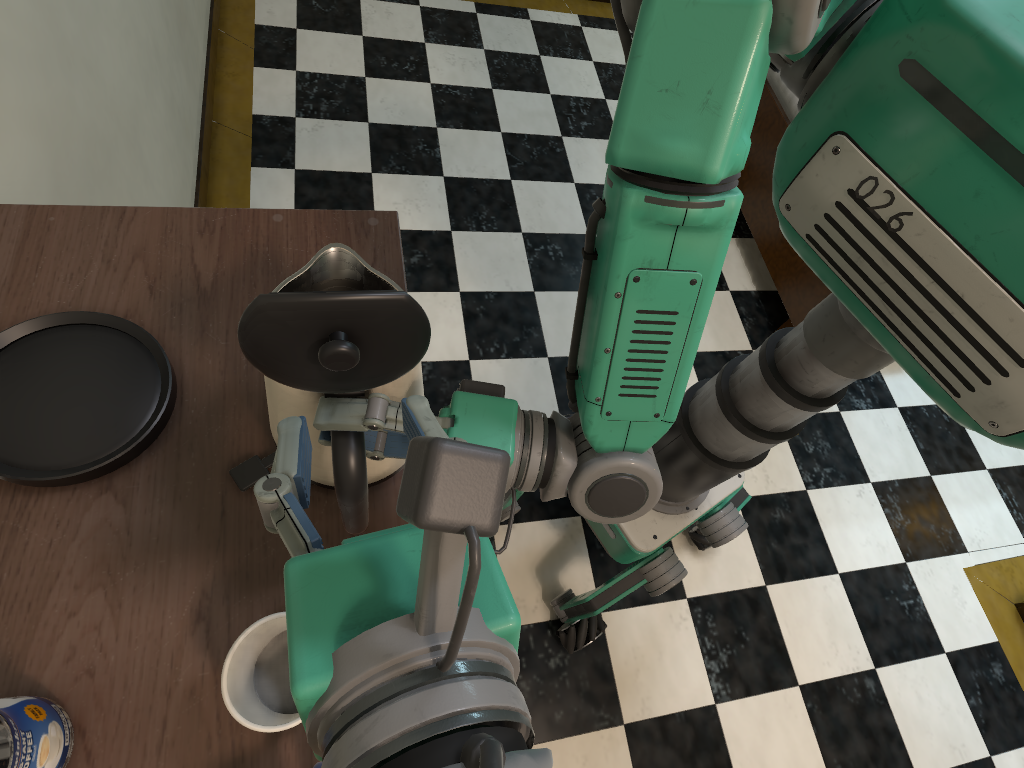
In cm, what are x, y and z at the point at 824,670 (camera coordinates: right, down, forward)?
(79.0, 72.4, 141.1)

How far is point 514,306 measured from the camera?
1713 mm

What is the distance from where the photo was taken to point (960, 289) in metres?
0.466

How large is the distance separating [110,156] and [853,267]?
1196 millimetres

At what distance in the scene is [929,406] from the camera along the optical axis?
1893 millimetres

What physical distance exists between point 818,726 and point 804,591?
312 millimetres

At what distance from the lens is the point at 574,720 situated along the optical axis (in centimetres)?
124.2

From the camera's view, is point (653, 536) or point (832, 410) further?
point (832, 410)

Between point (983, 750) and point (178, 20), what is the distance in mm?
2834

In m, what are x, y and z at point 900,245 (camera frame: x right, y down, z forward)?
(0.340, -0.121, 0.489)

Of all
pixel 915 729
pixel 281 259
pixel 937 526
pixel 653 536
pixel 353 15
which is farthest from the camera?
pixel 353 15

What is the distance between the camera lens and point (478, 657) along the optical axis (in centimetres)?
17.1

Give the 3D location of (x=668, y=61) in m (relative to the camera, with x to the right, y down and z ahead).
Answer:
(0.076, -0.156, 0.270)

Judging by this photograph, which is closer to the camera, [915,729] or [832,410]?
[915,729]

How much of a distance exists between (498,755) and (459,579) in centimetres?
4.5

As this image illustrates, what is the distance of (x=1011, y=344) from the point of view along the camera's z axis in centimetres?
45.2

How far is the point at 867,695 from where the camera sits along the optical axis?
1.406 metres

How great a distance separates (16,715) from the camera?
396 millimetres

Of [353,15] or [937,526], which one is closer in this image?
[937,526]

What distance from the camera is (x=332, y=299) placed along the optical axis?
325 mm

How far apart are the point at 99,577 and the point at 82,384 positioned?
187mm

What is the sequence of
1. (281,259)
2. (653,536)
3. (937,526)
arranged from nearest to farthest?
(281,259) < (653,536) < (937,526)

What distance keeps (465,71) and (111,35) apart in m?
1.369
